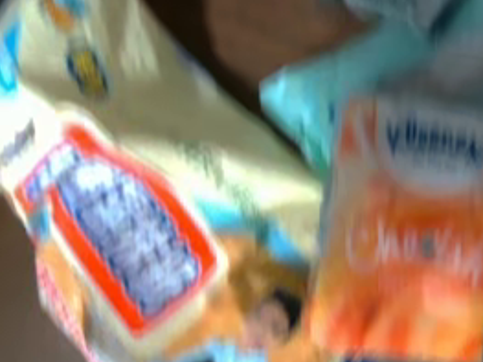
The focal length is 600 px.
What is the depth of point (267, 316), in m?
0.197
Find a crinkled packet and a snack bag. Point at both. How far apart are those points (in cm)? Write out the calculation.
Crinkled packet: pixel (164, 199), depth: about 21.8 cm
Snack bag: pixel (430, 160), depth: about 16.4 cm
Offset across the image: about 8.2 cm
Depth offset = 21.8 - 16.4 = 5.4 cm
Straight-line distance = sqrt(offset across the image^2 + depth offset^2) = sqrt(8.2^2 + 5.4^2) = 9.8 cm
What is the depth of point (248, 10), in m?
0.249
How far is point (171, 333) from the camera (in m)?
0.209
